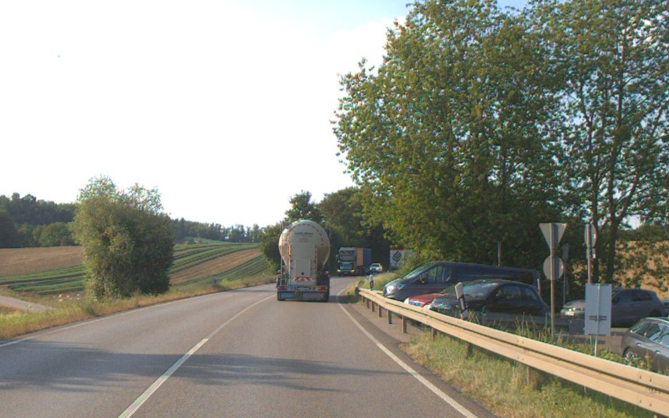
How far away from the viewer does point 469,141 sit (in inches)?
1556

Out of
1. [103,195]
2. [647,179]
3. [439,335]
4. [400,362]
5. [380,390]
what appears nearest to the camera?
[380,390]

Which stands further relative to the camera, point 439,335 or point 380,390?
point 439,335

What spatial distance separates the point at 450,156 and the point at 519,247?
5.74m

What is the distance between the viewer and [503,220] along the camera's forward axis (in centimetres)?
4093

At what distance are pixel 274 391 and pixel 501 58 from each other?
30.4 meters

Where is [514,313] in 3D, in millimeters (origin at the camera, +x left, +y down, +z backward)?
(-4550, 2531, -25475)

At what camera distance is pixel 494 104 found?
42114mm

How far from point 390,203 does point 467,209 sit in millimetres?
3729

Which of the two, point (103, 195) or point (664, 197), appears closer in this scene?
point (664, 197)

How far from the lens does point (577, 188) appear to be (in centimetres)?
4114

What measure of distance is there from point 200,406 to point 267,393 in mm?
1665

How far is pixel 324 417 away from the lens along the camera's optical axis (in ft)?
33.9

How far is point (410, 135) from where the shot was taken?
41.8m

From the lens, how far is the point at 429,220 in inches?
1698

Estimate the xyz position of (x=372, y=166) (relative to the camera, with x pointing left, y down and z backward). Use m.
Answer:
(-1.63, -1.76, -43.96)

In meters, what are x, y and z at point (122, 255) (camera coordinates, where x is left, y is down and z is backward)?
(14.57, 3.03, -67.66)

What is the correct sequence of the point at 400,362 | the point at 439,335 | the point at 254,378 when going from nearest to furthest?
the point at 254,378 < the point at 400,362 < the point at 439,335

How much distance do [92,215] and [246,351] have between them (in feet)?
178

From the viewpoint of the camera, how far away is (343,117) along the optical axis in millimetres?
45481

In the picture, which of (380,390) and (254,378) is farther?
(254,378)

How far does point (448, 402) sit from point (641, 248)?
39611mm

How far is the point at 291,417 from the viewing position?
10183 millimetres
